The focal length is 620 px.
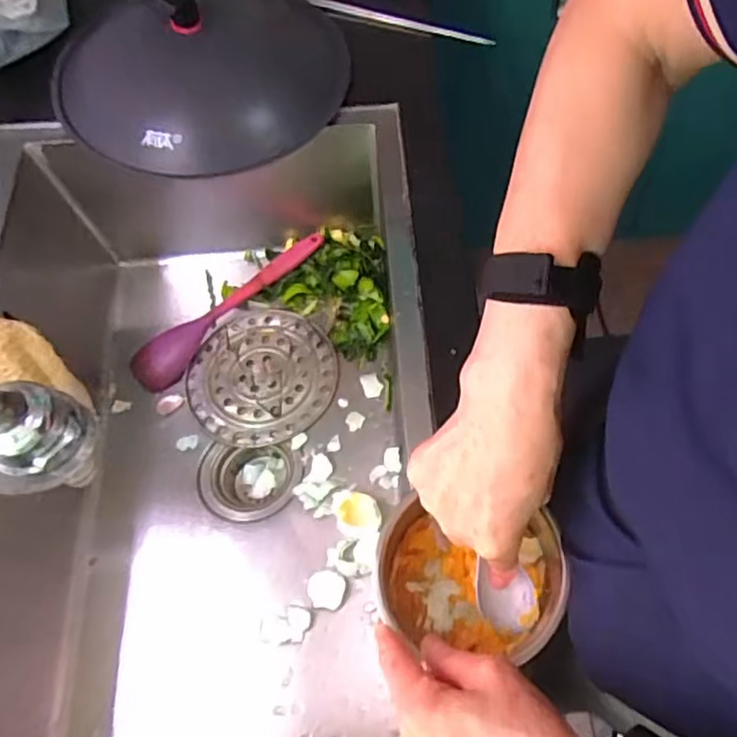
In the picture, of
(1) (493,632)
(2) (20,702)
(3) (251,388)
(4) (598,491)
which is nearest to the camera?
(4) (598,491)

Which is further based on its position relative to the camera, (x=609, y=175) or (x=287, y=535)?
(x=287, y=535)

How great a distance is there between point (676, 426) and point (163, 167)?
1.853 ft

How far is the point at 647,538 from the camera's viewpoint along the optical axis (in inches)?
10.99

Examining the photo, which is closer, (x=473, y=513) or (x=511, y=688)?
(x=511, y=688)

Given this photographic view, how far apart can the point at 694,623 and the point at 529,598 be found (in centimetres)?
17.9

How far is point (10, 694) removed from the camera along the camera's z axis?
0.622 m

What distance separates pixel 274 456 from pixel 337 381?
0.372ft

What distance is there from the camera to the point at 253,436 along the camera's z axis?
0.728m

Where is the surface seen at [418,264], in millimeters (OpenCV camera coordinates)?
(53, -96, 572)

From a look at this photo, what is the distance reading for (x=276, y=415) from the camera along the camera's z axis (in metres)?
0.734

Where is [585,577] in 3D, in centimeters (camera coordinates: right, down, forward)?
(13.0, 12.4, 34.7)

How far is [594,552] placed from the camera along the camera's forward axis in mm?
341

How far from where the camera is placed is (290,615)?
641mm

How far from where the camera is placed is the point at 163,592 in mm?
679

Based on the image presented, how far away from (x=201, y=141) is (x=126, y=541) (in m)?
0.418

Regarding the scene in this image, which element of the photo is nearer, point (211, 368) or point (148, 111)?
point (148, 111)

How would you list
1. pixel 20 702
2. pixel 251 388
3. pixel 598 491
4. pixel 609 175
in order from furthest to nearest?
pixel 251 388 → pixel 20 702 → pixel 598 491 → pixel 609 175

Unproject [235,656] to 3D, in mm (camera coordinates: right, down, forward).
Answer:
(-118, 279, 637)

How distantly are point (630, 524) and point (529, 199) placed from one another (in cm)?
17.6

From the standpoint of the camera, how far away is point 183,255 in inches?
32.59

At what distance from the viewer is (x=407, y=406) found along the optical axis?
531 millimetres

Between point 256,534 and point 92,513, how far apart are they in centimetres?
16.5
